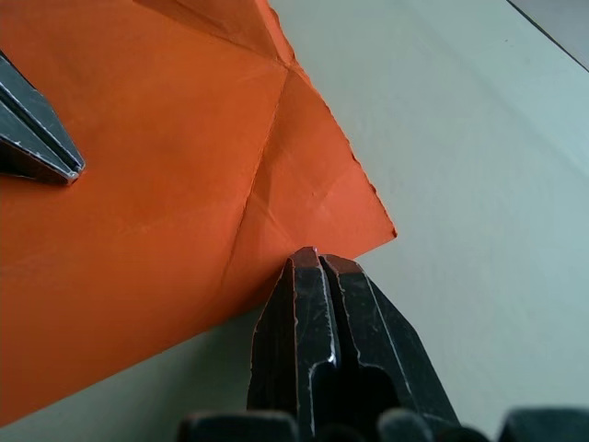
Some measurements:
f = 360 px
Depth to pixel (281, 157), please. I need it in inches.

The camera is 4.5 in from pixel (281, 157).

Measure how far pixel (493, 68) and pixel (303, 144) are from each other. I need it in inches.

Around 4.3 in, point to point.

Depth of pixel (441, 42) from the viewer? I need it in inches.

Depth: 6.4 in.

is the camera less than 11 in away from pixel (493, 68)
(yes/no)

yes

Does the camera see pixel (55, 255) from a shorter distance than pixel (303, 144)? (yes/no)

yes

